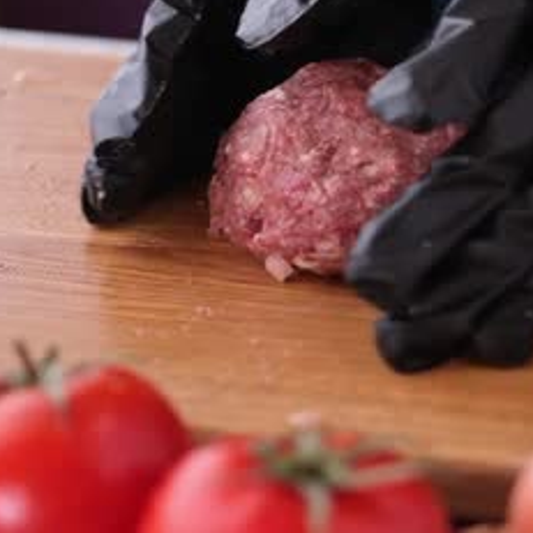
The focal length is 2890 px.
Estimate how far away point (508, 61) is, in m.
0.897
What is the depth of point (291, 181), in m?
0.929
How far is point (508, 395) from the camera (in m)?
0.856
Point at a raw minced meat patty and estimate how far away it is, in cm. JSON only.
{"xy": [314, 169], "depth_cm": 92.8}
